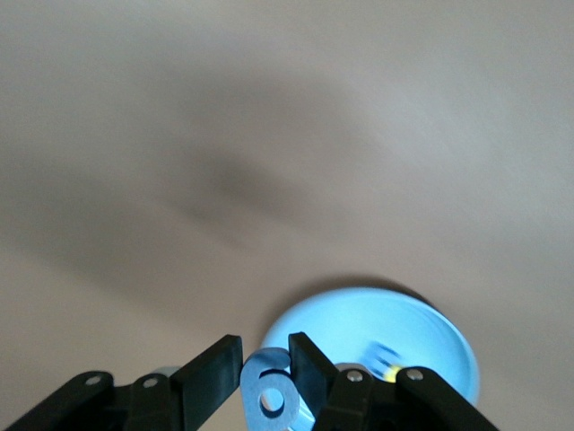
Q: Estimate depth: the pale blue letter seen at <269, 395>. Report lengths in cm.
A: Close to 14.5 centimeters.
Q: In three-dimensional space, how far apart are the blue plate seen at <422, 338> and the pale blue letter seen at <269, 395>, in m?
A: 0.222 meters or so.
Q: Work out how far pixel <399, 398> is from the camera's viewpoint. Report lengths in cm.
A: Approximately 10.1 centimeters.
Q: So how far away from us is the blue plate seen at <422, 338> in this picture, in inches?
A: About 12.6 inches from the camera.
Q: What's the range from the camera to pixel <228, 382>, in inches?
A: Around 5.3 inches.
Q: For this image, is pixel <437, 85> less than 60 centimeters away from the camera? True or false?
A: true
